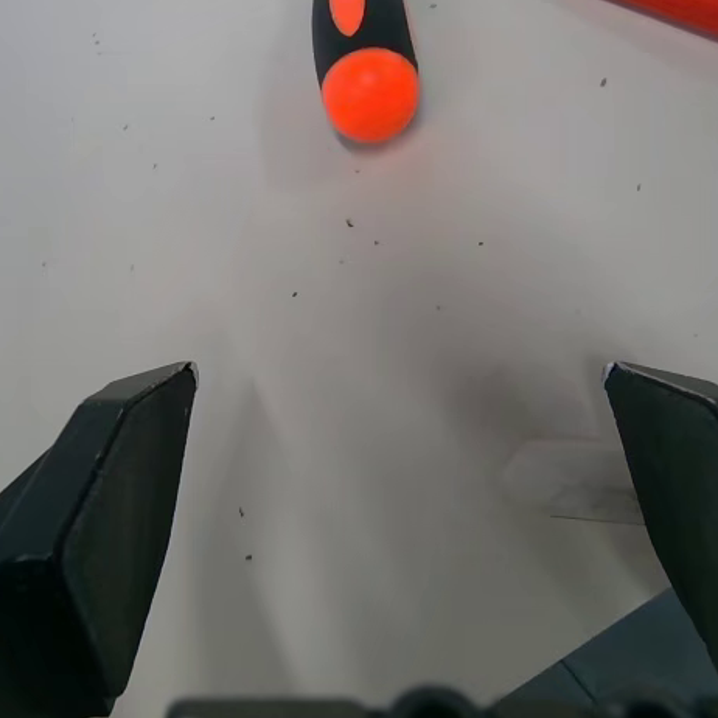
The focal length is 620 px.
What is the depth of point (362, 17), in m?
0.142
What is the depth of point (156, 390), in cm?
8.3
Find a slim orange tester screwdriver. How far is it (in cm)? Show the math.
Position in the image: (362, 47)
Edge pixels: (315, 64), (414, 52)
Size in the image = sqrt((414 - 315)**2 + (64 - 52)**2) = 100 px
Physical size ~ 2.4 cm
Depth = focal length * physical size / size in the image = 620 * 2.4 / 100 = 14.9 cm
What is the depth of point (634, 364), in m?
0.106
